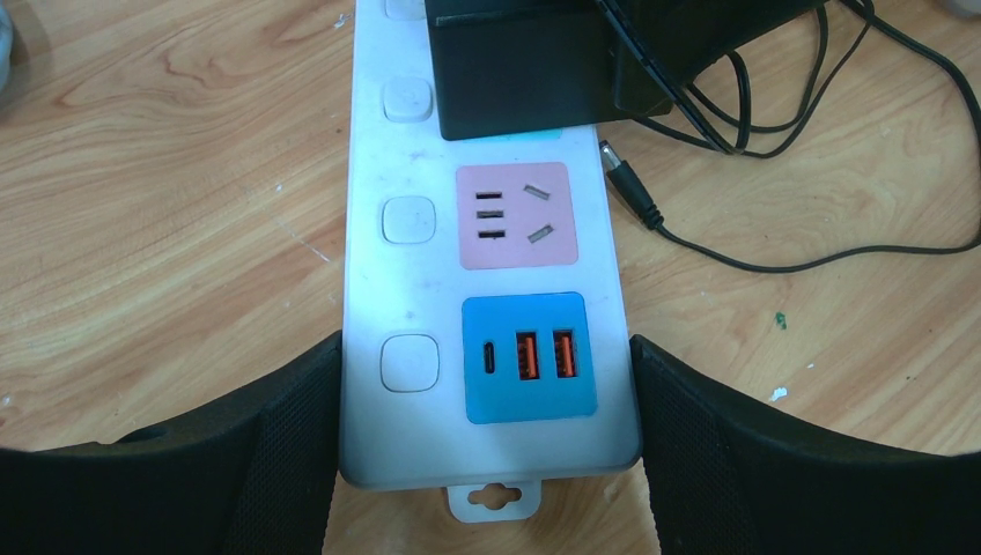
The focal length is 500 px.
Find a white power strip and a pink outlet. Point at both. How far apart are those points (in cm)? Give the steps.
White power strip: at (488, 399), depth ≈ 12.8 cm
Pink outlet: at (513, 197), depth ≈ 14.7 cm
Offset across the image ≈ 5.5 cm
Depth offset = 14.7 - 12.8 = 1.9 cm
Distance = sqrt(offset across the image^2 + depth offset^2) = sqrt(5.5^2 + 1.9^2) = 5.8 cm
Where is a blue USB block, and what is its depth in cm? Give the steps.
Position in the image: (529, 380)
Edges: (464, 361), (590, 354)
Apparent size = sqrt((590 - 464)^2 + (361 - 354)^2) = 126 px
Physical size ≈ 3.3 cm
Distance from the camera = focal length * physical size / apparent size = 500 * 3.3 / 126 = 13.1 cm
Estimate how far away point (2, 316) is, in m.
0.162
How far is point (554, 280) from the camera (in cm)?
13.9
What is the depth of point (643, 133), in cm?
19.3
